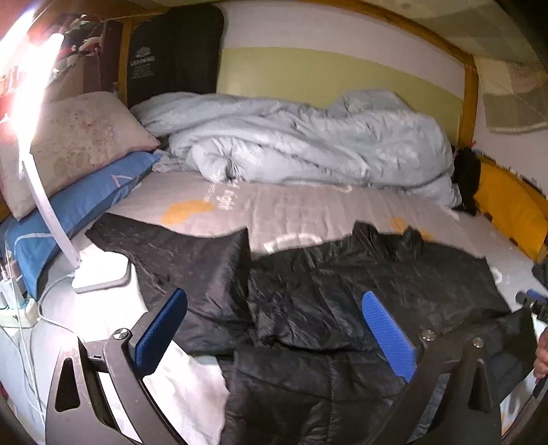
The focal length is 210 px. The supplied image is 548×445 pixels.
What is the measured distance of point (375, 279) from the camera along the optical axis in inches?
12.24

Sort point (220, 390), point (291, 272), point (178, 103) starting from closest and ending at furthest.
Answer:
point (220, 390) < point (291, 272) < point (178, 103)

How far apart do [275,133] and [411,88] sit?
2.870ft

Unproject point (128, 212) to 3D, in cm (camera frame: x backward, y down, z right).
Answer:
(-47.9, -4.6, -39.6)

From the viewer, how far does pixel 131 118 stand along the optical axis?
1.886 ft

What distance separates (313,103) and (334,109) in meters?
0.113

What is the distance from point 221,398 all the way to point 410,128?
0.870 metres

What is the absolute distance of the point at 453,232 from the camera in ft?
1.557

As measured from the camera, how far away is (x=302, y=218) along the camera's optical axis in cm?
50.9

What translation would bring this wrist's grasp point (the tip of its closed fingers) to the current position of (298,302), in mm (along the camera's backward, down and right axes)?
(-123, 58, 32)

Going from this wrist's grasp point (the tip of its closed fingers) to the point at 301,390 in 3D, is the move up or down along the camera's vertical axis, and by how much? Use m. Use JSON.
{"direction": "down", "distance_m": 0.105}

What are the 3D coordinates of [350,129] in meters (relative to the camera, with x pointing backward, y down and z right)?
(-0.646, -0.352, 0.274)

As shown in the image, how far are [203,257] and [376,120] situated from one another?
28.32 inches

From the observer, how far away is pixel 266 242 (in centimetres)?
42.1

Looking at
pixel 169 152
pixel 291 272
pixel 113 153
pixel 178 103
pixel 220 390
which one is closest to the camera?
pixel 220 390

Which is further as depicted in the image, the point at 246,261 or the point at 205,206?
the point at 205,206

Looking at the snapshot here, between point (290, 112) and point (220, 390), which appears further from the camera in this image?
point (290, 112)

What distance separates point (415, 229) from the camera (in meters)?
0.387

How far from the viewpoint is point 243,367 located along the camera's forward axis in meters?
0.155

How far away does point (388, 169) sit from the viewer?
1.973ft

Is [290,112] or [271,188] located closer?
[271,188]

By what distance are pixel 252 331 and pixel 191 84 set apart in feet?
3.379

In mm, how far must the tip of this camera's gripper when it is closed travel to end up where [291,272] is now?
208

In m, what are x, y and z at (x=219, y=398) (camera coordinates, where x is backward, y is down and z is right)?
(-0.167, 0.184, -0.059)

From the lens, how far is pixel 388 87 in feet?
2.524

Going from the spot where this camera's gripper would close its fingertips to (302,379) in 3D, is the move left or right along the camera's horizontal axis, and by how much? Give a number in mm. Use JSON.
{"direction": "right", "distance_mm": 26}

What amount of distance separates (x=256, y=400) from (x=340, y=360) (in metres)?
0.093
